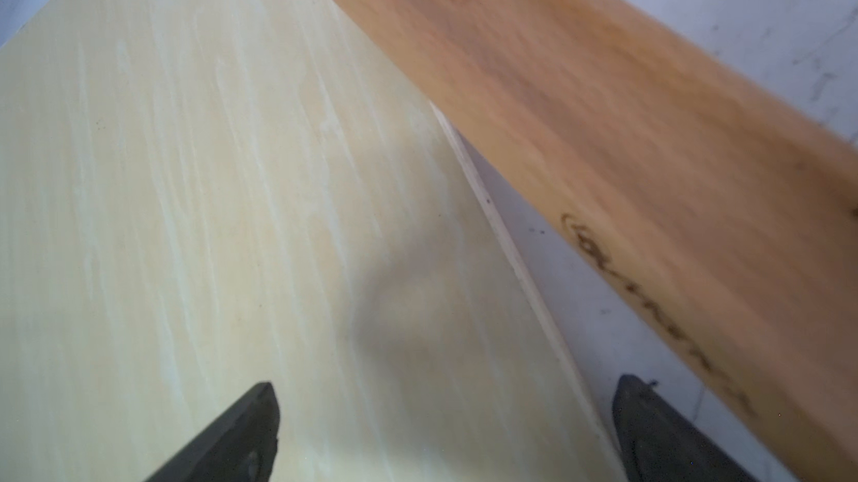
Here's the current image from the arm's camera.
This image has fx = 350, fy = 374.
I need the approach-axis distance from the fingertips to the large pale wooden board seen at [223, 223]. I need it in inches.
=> 2.7
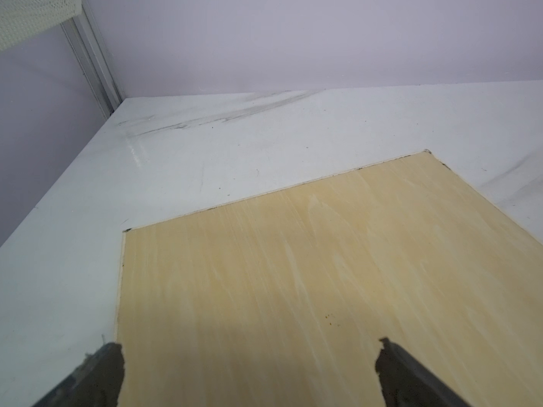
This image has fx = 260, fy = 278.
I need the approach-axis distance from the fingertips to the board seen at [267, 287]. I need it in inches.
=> 3.1
